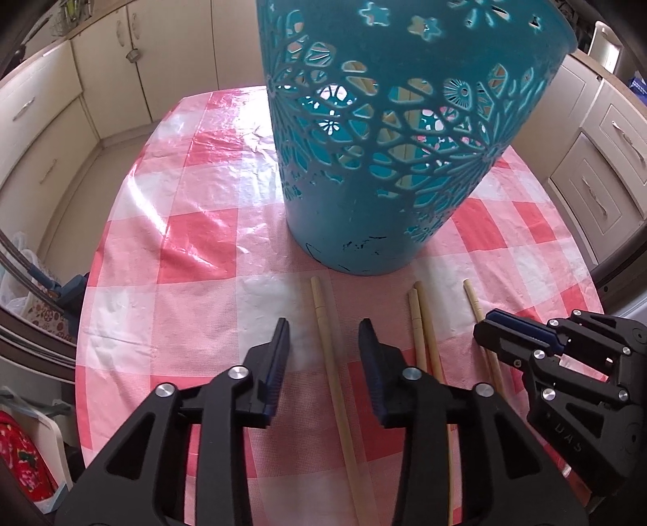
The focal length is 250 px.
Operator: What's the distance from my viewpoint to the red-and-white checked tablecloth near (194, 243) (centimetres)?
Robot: approx. 15 cm
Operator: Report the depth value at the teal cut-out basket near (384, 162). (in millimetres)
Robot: approx. 73 mm
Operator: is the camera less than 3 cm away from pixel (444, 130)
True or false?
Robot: false
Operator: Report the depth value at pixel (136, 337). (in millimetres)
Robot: approx. 113 mm
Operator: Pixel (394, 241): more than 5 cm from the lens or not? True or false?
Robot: true
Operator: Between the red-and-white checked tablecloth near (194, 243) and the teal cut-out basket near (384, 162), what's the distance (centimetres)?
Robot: approx. 13 cm
